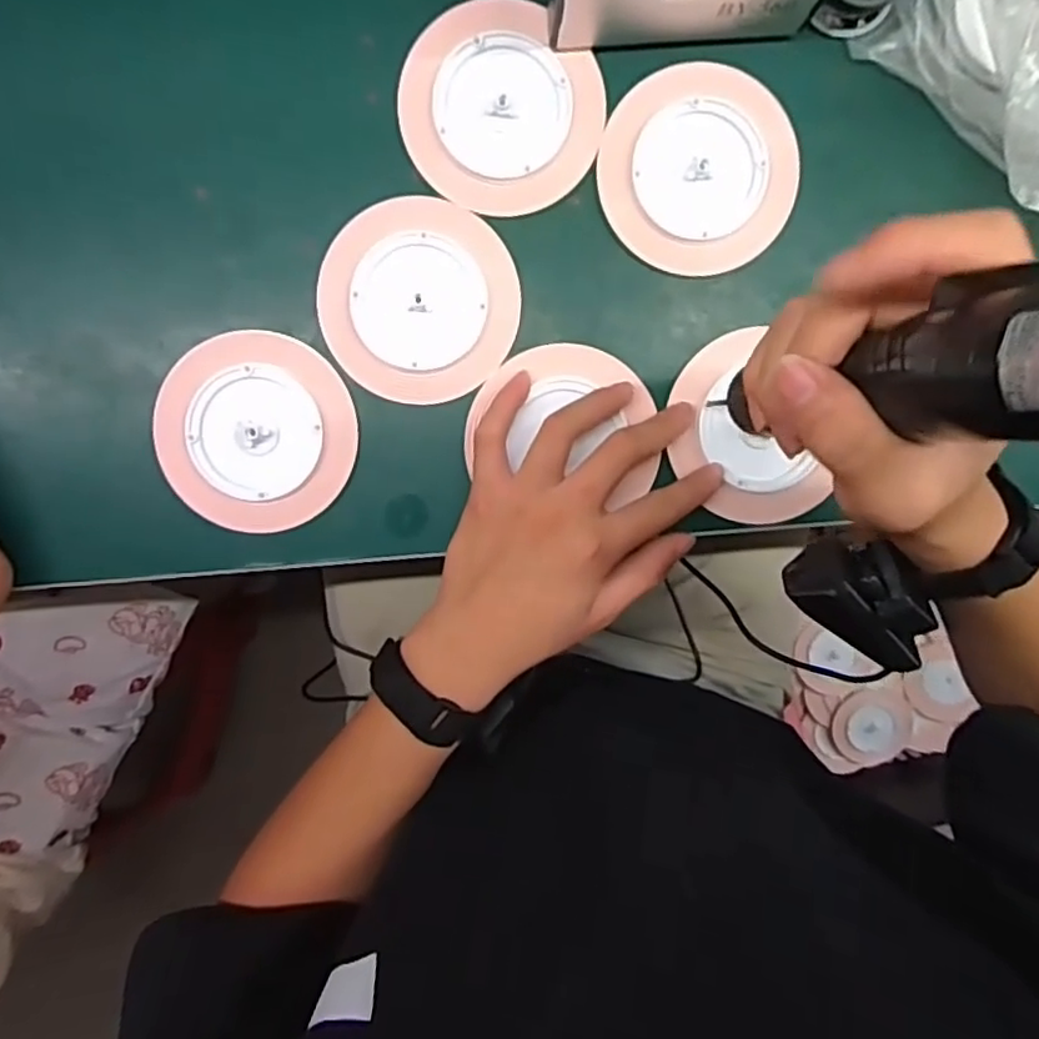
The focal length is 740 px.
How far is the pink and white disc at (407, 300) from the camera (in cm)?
38.1
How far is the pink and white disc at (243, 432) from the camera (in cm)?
38.7
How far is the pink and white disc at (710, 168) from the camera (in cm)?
38.2
